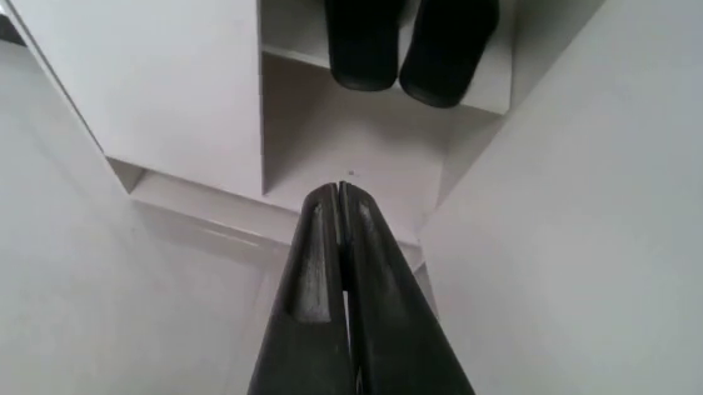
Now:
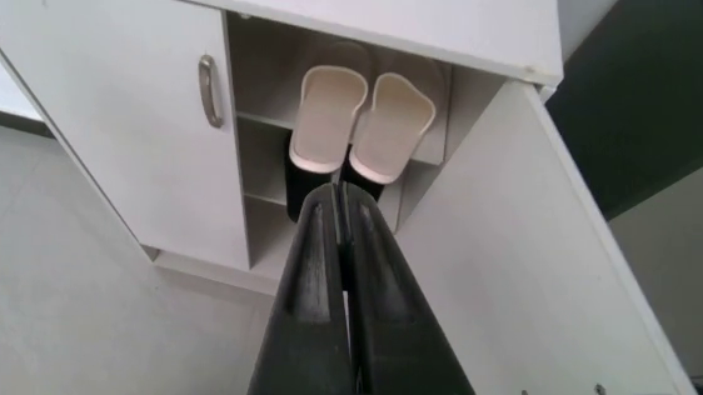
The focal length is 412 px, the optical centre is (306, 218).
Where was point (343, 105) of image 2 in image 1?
out of view
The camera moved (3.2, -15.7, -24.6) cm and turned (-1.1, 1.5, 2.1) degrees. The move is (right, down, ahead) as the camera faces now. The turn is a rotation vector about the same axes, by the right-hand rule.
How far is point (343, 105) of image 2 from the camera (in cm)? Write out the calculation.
Match in image 1: out of view, so can't triangulate
Depth by eye ≈ 59.3 cm
